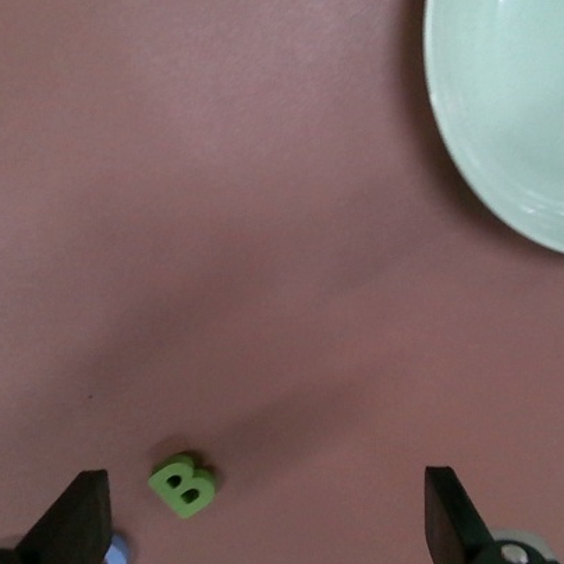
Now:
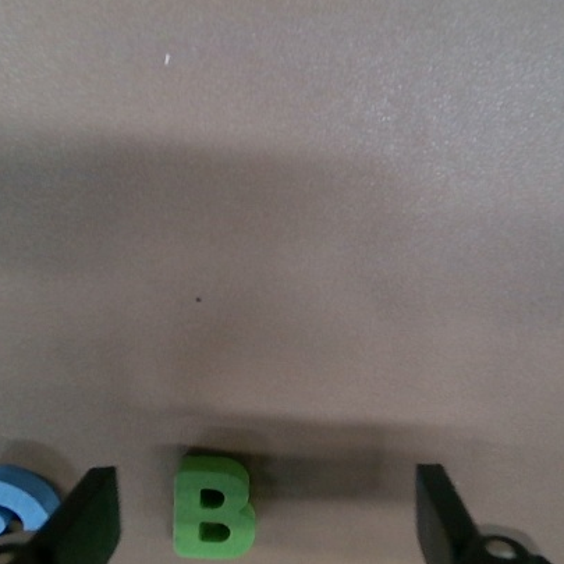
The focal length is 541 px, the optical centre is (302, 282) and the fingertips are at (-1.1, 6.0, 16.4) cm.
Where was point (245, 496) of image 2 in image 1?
[192, 469]
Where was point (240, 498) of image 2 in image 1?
[189, 475]
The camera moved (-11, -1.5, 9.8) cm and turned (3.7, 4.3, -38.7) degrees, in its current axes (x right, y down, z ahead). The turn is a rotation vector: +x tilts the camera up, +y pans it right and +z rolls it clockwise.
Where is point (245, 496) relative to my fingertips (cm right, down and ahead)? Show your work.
In image 1: (192, 469)
Lens distortion: small
Corrected for the turn = (192, 469) rotated by (-3.7, -4.3, 38.7) degrees = (40, 382)
Shift in x = 40 − 245 = -205 px
Pixels from centre = 40 − 302 = -262 px
Depth = (focal length × move right − pixels from centre × move ahead) ÷ shift = (541 × (-11) − (-262) × 9.8) ÷ (-205) = (-5951 − (-2567.6)) ÷ (-205) = -3383.4 ÷ (-205) = 16.5 cm
Right of the camera = (x − centre x) × depth ÷ focal length = (245 − 302) × 16.5 ÷ 541 = -1.7 cm
Down from the camera = (y − centre y) × depth ÷ focal length = (496 − 282) × 16.5 ÷ 541 = 6.5 cm
From the fingertips = (right, down, depth) − fingertips = (-1.7, 6.5, 16.5) − (-1.1, 6.0, 16.4) = (-0.6, 0.5, 0.1) cm
Between the fingers? yes
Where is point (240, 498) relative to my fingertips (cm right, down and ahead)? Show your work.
In image 1: (189, 475)
Lens distortion: small
Corrected for the turn = (189, 475) rotated by (-3.7, -4.3, 38.7) degrees = (33, 385)
Shift in x = 33 − 240 = -207 px
Pixels from centre = 33 − 302 = -269 px
Depth = (focal length × move right − pixels from centre × move ahead) ÷ shift = (541 × (-11) − (-269) × 9.8) ÷ (-207) = (-5951 − (-2636.2)) ÷ (-207) = -3314.8 ÷ (-207) = 16.0 cm
Right of the camera = (x − centre x) × depth ÷ focal length = (240 − 302) × 16.0 ÷ 541 = -1.8 cm
Down from the camera = (y − centre y) × depth ÷ focal length = (498 − 282) × 16.0 ÷ 541 = 6.4 cm
From the fingertips = (right, down, depth) − fingertips = (-1.8, 6.4, 16.0) − (-1.1, 6.0, 16.4) = (-0.7, 0.4, -0.4) cm
Between the fingers? yes
